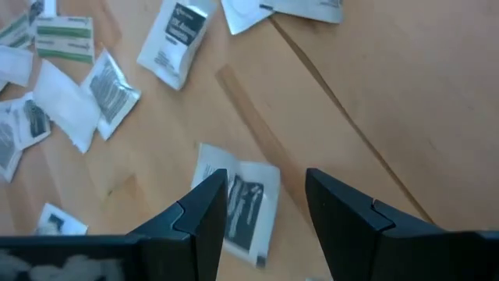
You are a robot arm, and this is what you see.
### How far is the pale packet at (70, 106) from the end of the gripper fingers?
19.3 centimeters

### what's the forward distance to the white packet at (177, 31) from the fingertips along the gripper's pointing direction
8.0 centimeters

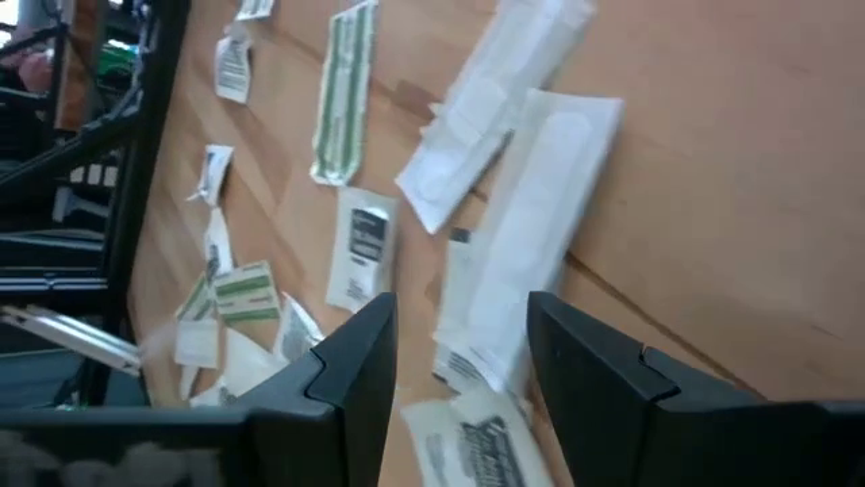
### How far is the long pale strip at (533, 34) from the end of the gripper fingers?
9.3 centimeters

